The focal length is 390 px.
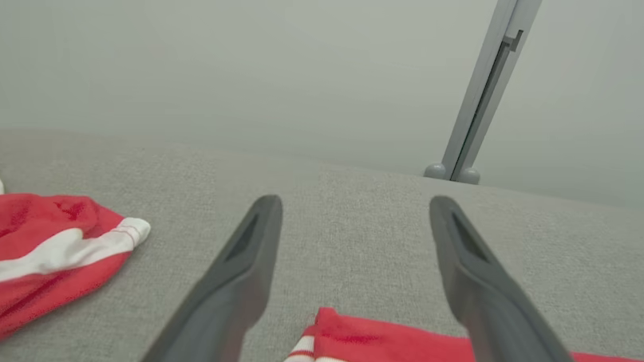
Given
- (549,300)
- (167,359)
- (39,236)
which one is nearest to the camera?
(167,359)

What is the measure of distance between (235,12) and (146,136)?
286 mm

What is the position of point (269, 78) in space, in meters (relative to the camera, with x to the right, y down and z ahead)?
(-0.085, -0.172, 0.668)

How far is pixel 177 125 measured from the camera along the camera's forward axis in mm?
730

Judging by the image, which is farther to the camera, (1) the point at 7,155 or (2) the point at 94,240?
(1) the point at 7,155

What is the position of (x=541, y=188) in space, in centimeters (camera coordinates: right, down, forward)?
(44.6, 1.6, 74.2)

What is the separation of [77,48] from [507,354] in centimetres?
78.1

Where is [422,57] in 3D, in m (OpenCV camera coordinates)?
(0.167, -0.204, 0.627)

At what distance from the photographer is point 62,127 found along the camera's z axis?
747 millimetres

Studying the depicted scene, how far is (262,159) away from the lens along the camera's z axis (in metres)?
0.422

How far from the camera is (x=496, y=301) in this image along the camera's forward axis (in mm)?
69

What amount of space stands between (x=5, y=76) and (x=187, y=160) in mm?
524

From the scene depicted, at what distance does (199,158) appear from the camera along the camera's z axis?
415 millimetres

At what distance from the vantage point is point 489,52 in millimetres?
616

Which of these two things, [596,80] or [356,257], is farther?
[596,80]

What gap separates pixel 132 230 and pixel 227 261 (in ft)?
0.719

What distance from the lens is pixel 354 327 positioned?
22.7 centimetres

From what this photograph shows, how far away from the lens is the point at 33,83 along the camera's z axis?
707 mm

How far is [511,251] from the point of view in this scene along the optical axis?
324 mm

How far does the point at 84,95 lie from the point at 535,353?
80.6cm

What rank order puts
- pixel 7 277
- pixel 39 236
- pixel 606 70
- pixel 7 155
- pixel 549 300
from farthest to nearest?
pixel 606 70 > pixel 7 155 > pixel 549 300 > pixel 39 236 > pixel 7 277

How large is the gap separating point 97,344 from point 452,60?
1.970ft

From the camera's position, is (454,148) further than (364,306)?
Yes
